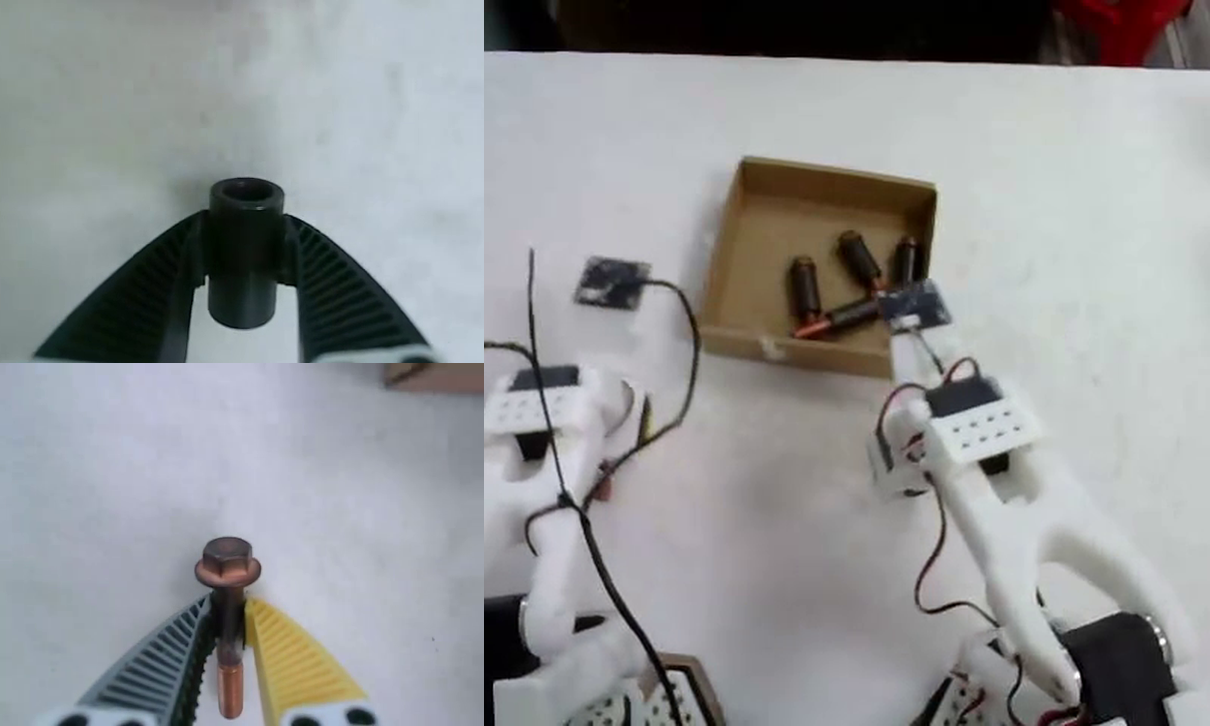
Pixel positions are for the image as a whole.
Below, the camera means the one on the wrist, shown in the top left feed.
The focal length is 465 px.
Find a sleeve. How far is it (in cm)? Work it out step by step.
Pixel: (244, 255)
Endpoints: (238, 327), (249, 178)
Apparent span = √((249 − 238)² + (327 − 178)²) = 149 px
Actual span ≈ 4.0 cm
Depth = focal length × actual span / apparent span = 465 × 4.0 / 149 = 12.5 cm
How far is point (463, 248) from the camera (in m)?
0.138
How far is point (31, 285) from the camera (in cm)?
14.6
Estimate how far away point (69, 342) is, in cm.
8.5
